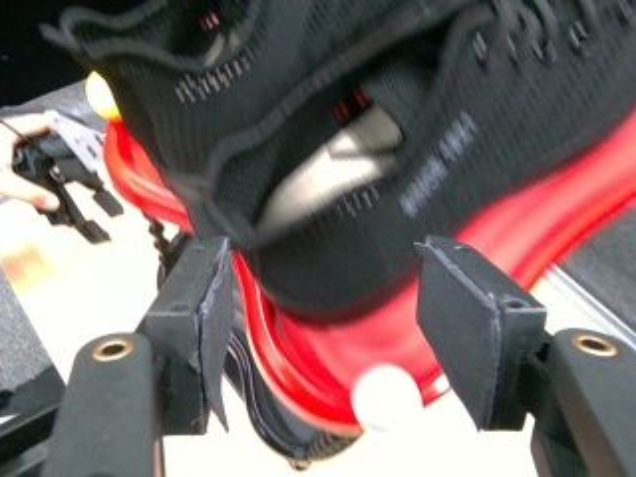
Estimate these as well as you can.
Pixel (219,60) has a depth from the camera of 0.174 metres.
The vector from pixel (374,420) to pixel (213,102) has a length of 0.157 metres.
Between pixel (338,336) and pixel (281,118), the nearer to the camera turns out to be pixel (281,118).
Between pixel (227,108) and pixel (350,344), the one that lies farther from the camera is pixel (350,344).
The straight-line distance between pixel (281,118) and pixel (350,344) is 0.120 metres.
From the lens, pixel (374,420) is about 0.195 metres away.
